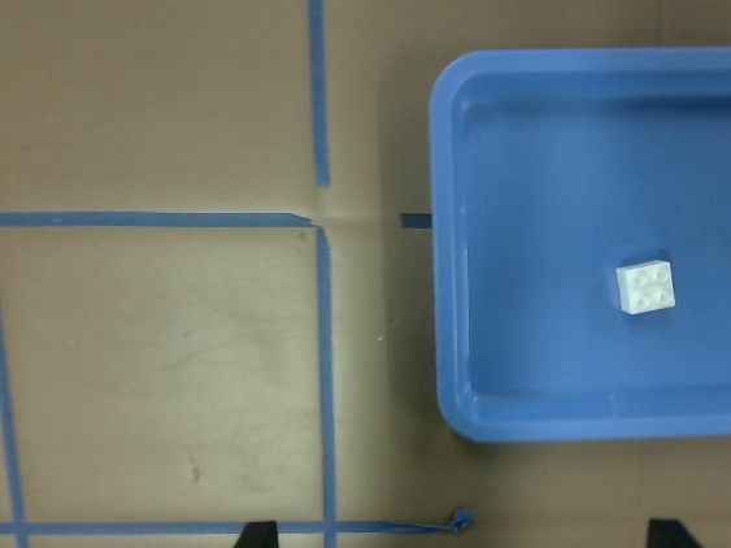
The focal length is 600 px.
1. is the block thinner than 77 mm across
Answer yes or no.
Yes
